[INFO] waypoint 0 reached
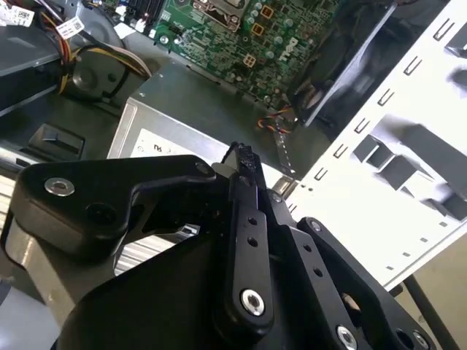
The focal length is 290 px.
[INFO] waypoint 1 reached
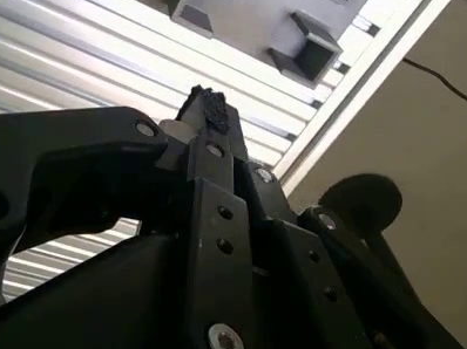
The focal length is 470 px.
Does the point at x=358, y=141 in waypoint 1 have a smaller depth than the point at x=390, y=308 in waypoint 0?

No.

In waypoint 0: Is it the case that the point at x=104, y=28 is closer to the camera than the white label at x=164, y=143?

No.

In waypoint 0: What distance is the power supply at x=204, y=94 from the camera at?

28.8 cm.

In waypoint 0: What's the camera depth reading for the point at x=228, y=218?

9.2 cm.

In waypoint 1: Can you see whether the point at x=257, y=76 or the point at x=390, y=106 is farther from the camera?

The point at x=390, y=106.

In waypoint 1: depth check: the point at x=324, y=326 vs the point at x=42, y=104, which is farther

The point at x=42, y=104.

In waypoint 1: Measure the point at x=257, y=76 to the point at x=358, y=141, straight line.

115.6 cm.

